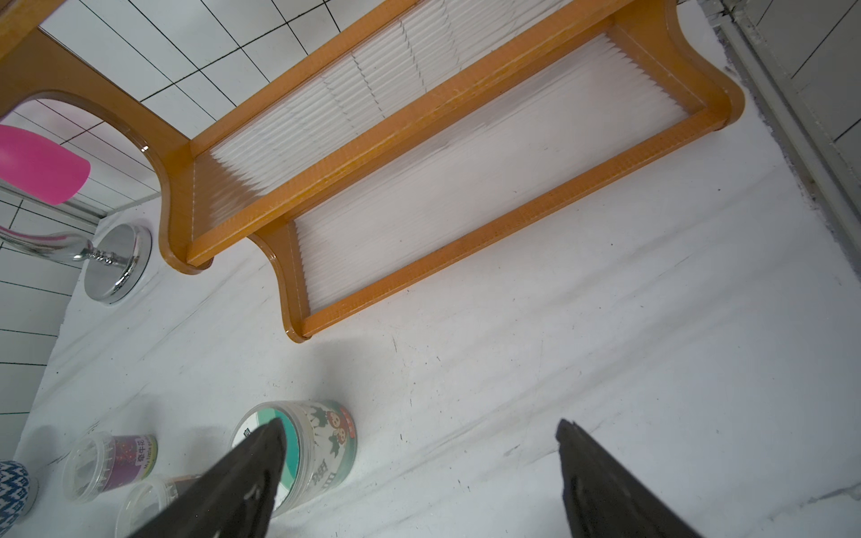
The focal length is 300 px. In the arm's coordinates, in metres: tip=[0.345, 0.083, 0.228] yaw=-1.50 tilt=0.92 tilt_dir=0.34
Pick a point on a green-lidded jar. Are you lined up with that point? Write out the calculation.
Green-lidded jar: at (326, 442)
Where the gripper would land, going straight down: (495, 421)
Error right in the image ≈ -0.146 m
Error up in the image ≈ -0.017 m
Image right, in the arm's axes = (cos(yaw), sin(yaw)) = (cos(-1.50), sin(-1.50)) = (0.071, -0.997)
Image up, in the arm's axes = (-sin(yaw), cos(yaw)) = (0.997, 0.071)
Move = error right * image right + error up * image up = -0.146 * (0.071, -0.997) + (-0.017) * (0.997, 0.071) = (-0.027, 0.144) m
New position = tip + move = (0.345, 0.083) + (-0.027, 0.144) = (0.318, 0.227) m
Distance to move = sqrt((-0.027)^2 + 0.144^2) = 0.147 m
Lined up (within 0.02 m)? 0.147 >= 0.02, so no
